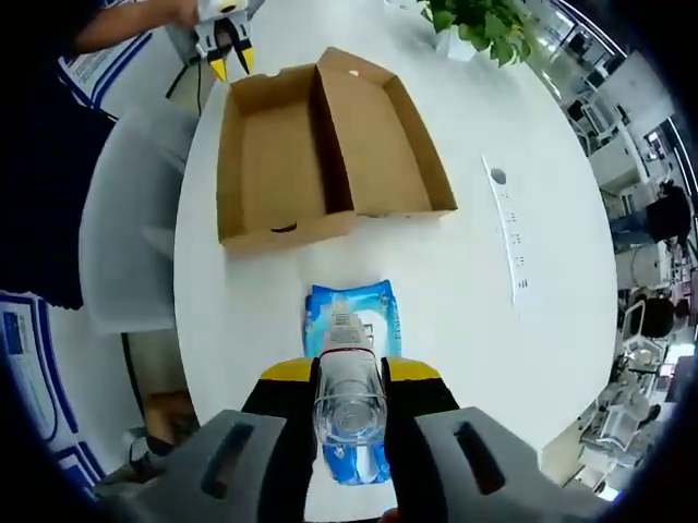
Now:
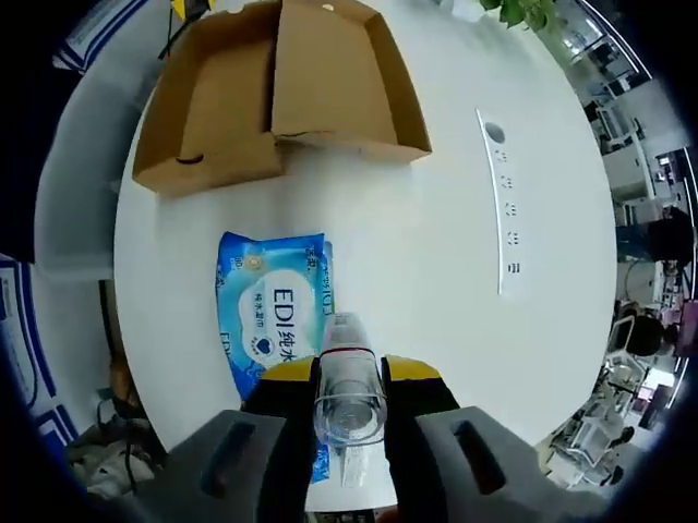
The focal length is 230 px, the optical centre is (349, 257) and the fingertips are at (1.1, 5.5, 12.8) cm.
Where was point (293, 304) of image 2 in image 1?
[373, 335]
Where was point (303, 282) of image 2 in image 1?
[379, 318]
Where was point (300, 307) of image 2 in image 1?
[378, 337]
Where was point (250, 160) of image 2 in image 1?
[334, 229]
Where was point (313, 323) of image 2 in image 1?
[388, 349]
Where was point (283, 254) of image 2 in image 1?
[361, 298]
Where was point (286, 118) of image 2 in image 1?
[359, 197]
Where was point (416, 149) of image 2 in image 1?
[447, 210]
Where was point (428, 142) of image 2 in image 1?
[454, 201]
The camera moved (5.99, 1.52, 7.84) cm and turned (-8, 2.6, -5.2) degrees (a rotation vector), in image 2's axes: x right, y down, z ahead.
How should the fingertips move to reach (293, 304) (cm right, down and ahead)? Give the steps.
Same point in image 1: (373, 335)
Lens distortion: small
Corrected for the turn = (373, 335) rotated by (8, -2.6, 5.2) degrees = (356, 302)
Disparity in x = 356 - 293 = 63 px
Pixels from centre = 356 - 349 = 7 px
Depth = (focal length * move right - pixels from centre * move ahead) / disparity = (230 * 5.99 - 7 * 7.84) / 63 = (1377.7 - 54.88) / 63 = 1322.82 / 63 = 21.0 cm
Right of the camera: about -5.3 cm
Down from the camera: about 4.5 cm
Offset = (right, down, depth) - fingertips = (-5.3, 4.5, 21.0) - (1.1, 5.5, 12.8) = (-6.4, -1.0, 8.2) cm
Between the fingers? no
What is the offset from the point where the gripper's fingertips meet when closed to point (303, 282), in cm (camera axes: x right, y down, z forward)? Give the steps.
Same point in image 1: (379, 318)
Lens distortion: small
Corrected for the turn = (379, 318) rotated by (8, -2.6, 5.2) degrees = (364, 286)
Disparity in x = 364 - 303 = 61 px
Pixels from centre = 364 - 349 = 15 px
Depth = (focal length * move right - pixels from centre * move ahead) / disparity = (230 * 5.99 - 15 * 7.84) / 61 = (1377.7 - 117.6) / 61 = 1260.1 / 61 = 20.7 cm
Right of the camera = (x - centre x) * depth / focal length = (303 - 349) * 20.7 / 230 = -4.1 cm
Down from the camera = (y - centre y) * depth / focal length = (282 - 257) * 20.7 / 230 = 2.2 cm
Offset = (right, down, depth) - fingertips = (-4.1, 2.2, 20.7) - (1.1, 5.5, 12.8) = (-5.2, -3.3, 7.9) cm
Between the fingers? no
